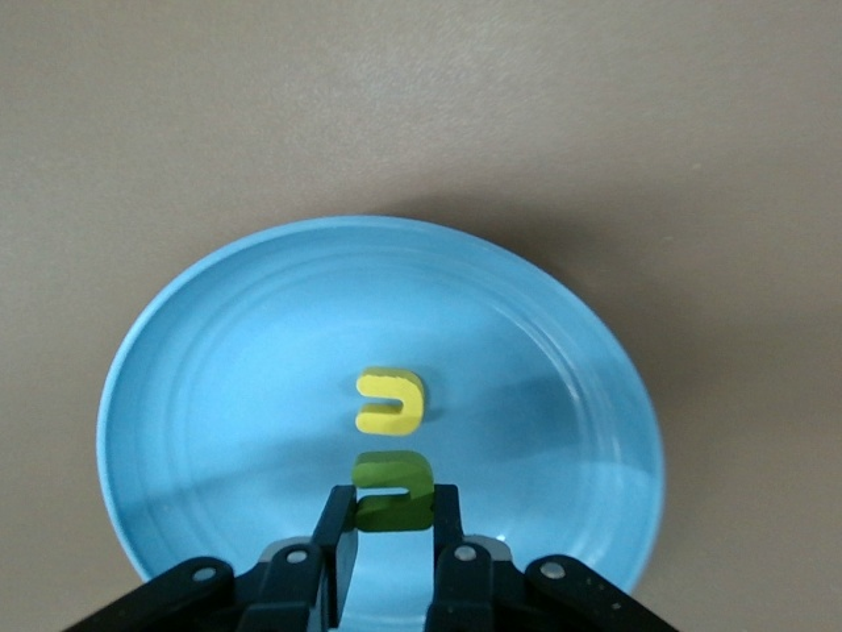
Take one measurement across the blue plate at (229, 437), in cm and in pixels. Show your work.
Actual size: about 18.0 cm
Edge pixels: (104, 394), (650, 406)
Size in pixels = sqrt((650 - 104)^2 + (406 - 394)^2) = 546 px
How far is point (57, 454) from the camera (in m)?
0.209
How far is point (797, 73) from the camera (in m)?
0.155
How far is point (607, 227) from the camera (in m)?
0.172
